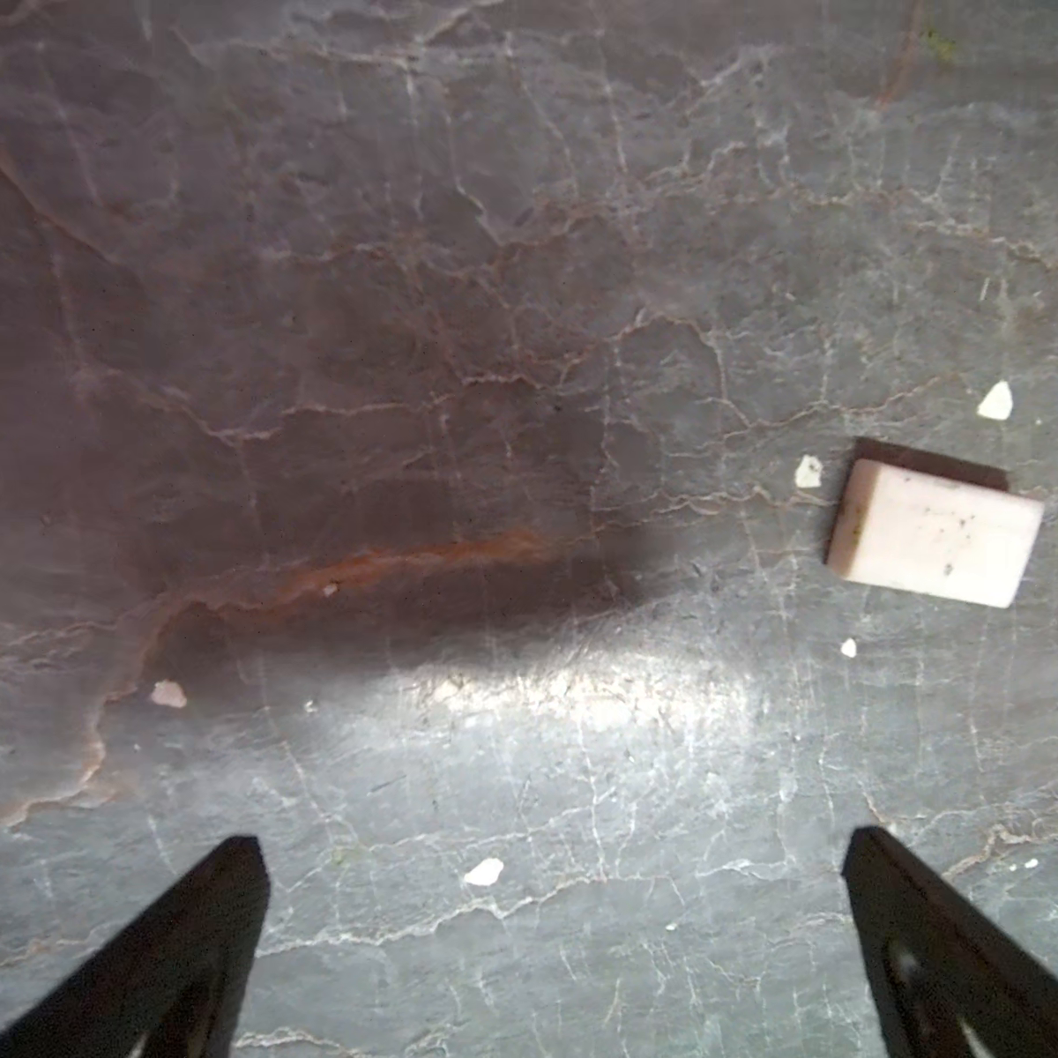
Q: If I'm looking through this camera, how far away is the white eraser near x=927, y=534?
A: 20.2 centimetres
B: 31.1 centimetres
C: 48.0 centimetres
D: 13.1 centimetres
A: D
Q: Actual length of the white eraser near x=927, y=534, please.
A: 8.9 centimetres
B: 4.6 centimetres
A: B
